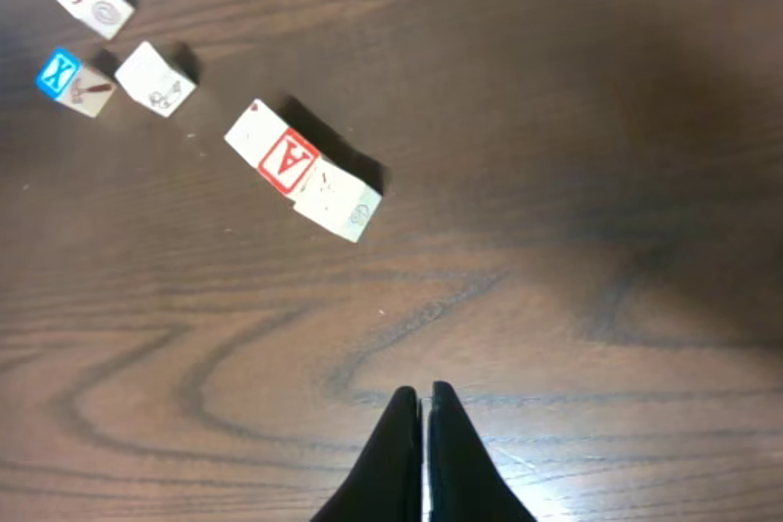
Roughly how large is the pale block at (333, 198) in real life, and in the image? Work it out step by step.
Physical size ≈ 3.8 cm
Edge pixels: (307, 183), (369, 219)
Size in pixels = √((369 - 307)² + (219 - 183)²) = 72 px
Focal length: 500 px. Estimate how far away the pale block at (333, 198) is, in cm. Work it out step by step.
Depth = focal length · physical size / size in pixels = 500 · 3.8 / 72 = 26.4 cm
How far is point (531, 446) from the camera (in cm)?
23.9
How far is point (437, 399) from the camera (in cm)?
8.7
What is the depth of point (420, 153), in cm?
28.2
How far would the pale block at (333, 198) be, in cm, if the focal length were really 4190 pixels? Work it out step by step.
Depth = focal length · physical size / size in pixels = 4190 · 3.8 / 72 = 221.1 cm
